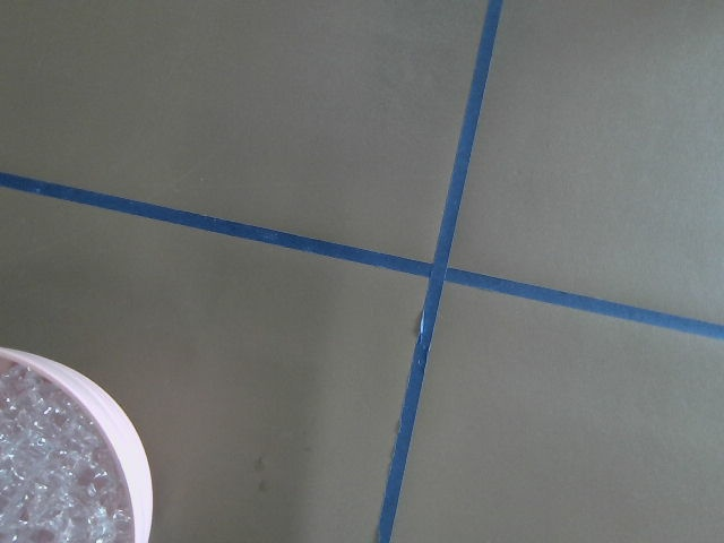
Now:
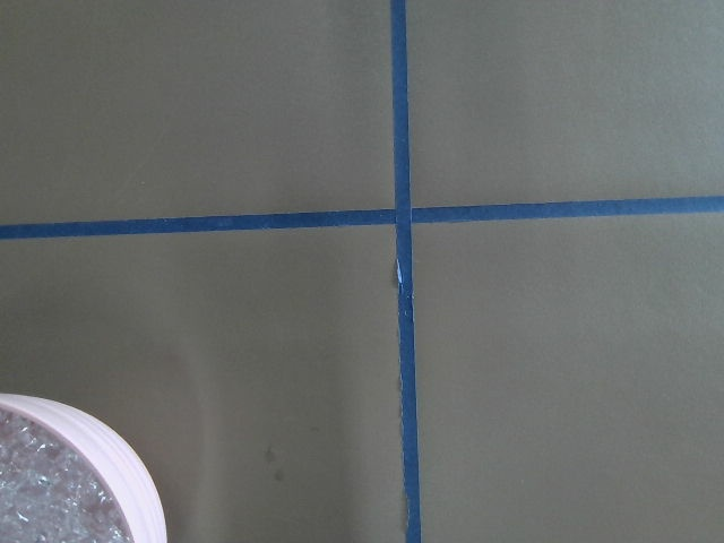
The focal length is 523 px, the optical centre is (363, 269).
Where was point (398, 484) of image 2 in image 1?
[374, 520]
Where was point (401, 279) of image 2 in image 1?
[422, 330]
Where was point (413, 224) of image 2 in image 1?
[445, 282]
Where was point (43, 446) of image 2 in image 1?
[50, 409]
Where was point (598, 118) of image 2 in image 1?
[633, 228]
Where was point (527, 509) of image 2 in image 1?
out of view
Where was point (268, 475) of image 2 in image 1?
[254, 483]
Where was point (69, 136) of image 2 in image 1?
[142, 116]
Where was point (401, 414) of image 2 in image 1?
[392, 455]
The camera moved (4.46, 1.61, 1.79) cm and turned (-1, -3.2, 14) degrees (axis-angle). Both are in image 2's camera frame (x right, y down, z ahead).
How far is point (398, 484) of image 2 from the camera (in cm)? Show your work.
In image 1: (374, 520)
Lens distortion: small
Without the rotation = (374, 520) rotated by (1, 3.2, -14) degrees = (462, 497)
Shift in x = 462 - 398 = 64 px
Pixels from centre = 462 - 363 = 99 px
Depth = (focal length * move right - pixels from centre * move ahead) / shift = (523 * 4.46 - 99 * 1.79) / 64 = (2332.58 - 177.21) / 64 = 2155.37 / 64 = 33.7 cm
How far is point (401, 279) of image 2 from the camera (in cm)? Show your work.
In image 1: (422, 330)
Lens distortion: small
Without the rotation = (422, 330) rotated by (1, 3.2, -14) degrees = (463, 302)
Shift in x = 463 - 401 = 62 px
Pixels from centre = 463 - 363 = 100 px
Depth = (focal length * move right - pixels from centre * move ahead) / shift = (523 * 4.46 - 100 * 1.79) / 62 = (2332.58 - 179) / 62 = 2153.58 / 62 = 34.7 cm
